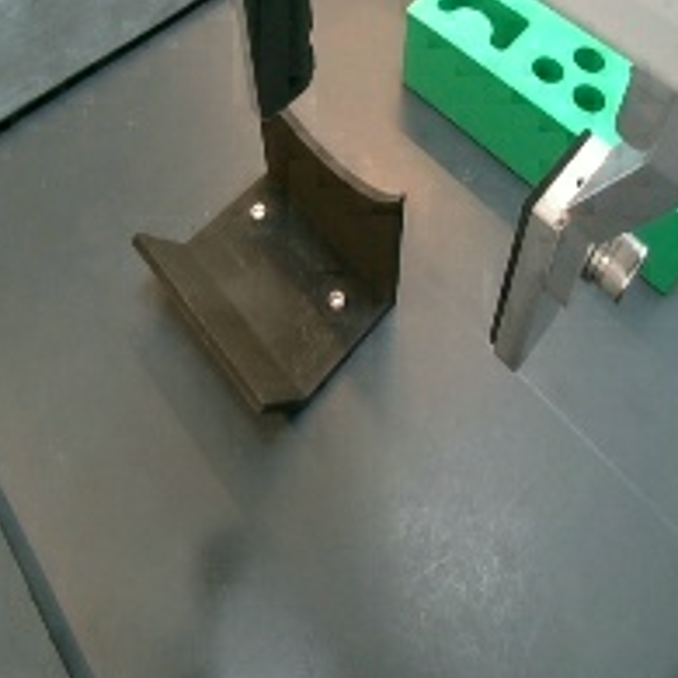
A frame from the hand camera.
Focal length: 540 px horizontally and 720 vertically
**Is the fixture at [279, 290] further away from the camera than the surface at [446, 495]? (yes/no)**
Yes

**Report the point-to-point distance between the fixture at [279, 290] and the surface at [412, 293]. I need it in centimeters.**
8.4 centimeters

**What's the depth to the surface at [544, 453]? I need it in centimeters.**
30.1 centimeters

**What depth does the camera see the surface at [585, 644] at? I need it in centimeters.**
26.1 centimeters

